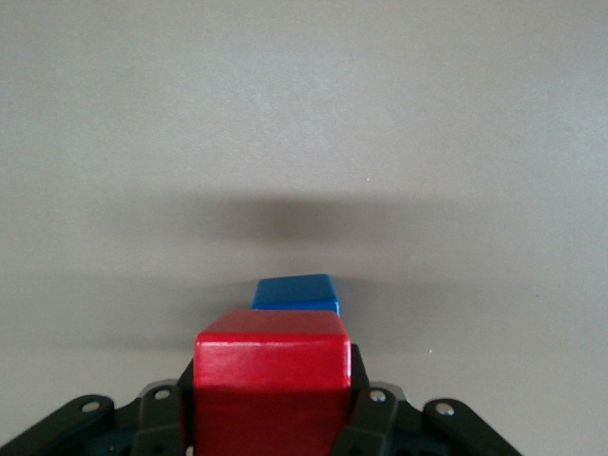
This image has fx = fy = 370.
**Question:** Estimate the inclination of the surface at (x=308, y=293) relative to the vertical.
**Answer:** 2°

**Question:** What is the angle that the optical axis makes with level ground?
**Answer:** 80°

